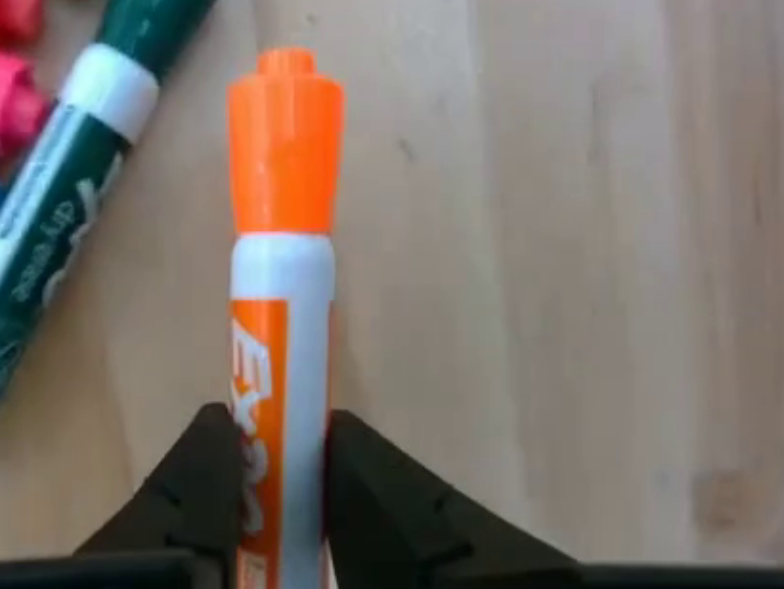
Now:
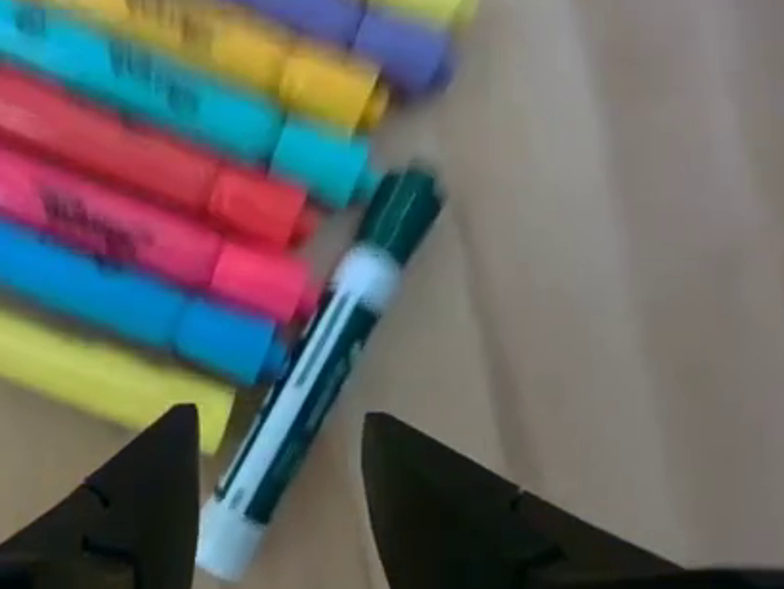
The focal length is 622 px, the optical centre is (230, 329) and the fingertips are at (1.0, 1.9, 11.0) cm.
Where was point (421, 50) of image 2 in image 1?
out of view
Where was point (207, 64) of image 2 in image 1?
out of view
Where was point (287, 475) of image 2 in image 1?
out of view
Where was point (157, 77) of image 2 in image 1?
out of view
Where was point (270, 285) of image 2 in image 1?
out of view
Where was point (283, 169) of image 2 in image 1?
out of view
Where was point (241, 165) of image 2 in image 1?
out of view
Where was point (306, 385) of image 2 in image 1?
[13, 238]
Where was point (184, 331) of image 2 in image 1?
out of view
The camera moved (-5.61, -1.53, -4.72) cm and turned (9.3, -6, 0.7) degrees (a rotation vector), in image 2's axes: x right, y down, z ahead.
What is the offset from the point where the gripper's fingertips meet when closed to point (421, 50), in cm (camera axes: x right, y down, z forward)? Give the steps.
Match in image 1: out of view, so can't triangulate
Estimated depth ≈ 19.9 cm
Right of the camera = (x − centre x) × depth / focal length = (421 − 230) × 19.9 / 622 = 6.1 cm
Down from the camera = (y − centre y) × depth / focal length = (50 − 329) × 19.9 / 622 = -8.9 cm
Offset = (right, down, depth) − fingertips = (6.1, -8.9, 19.9) − (1.0, 1.9, 11.0) = (5.1, -10.8, 8.9) cm
Would closing now pinch that exact spot? no
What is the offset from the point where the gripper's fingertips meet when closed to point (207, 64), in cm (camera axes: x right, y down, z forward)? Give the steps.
Match in image 1: out of view, so can't triangulate
Estimated depth ≈ 19.4 cm
Right of the camera = (x − centre x) × depth / focal length = (207 − 230) × 19.4 / 622 = -0.7 cm
Down from the camera = (y − centre y) × depth / focal length = (64 − 329) × 19.4 / 622 = -8.3 cm
Offset = (right, down, depth) − fingertips = (-0.7, -8.3, 19.4) − (1.0, 1.9, 11.0) = (-1.7, -10.2, 8.4) cm
Would closing now pinch that exact spot? no
